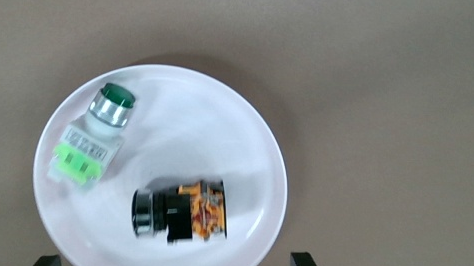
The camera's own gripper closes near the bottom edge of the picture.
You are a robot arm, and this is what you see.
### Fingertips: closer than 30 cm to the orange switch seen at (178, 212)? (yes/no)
yes

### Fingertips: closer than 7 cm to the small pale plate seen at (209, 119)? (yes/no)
no

